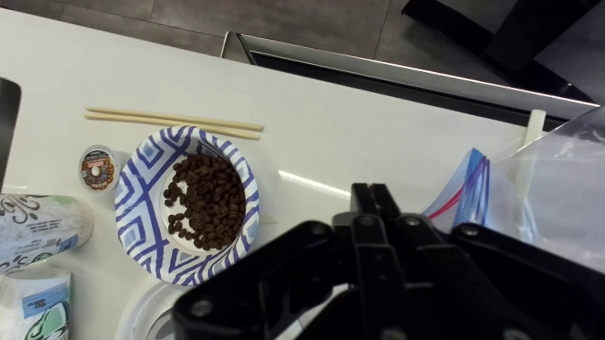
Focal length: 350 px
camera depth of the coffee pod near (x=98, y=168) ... 348 mm.
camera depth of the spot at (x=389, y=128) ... 314 mm.
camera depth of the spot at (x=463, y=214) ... 221 mm.
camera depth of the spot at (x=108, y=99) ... 404 mm.
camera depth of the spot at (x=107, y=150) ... 345 mm.
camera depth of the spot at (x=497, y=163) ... 287 mm.
